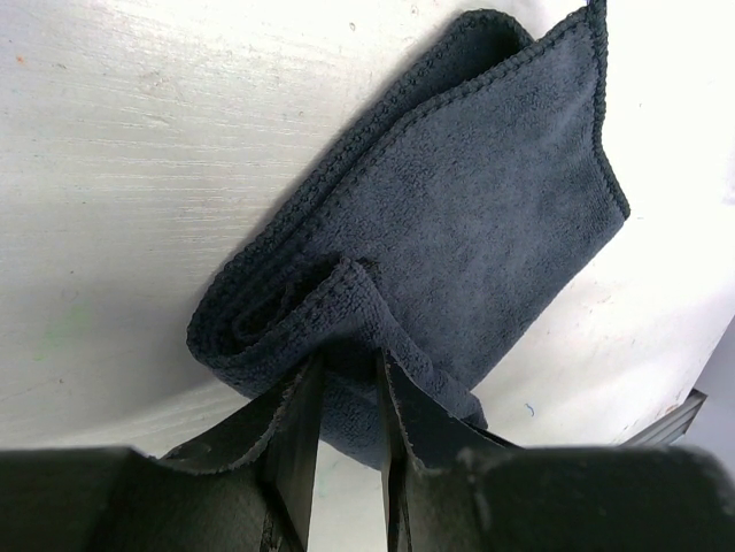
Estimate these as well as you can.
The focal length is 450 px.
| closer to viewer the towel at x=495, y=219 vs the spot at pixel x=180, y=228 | The spot at pixel x=180, y=228. |
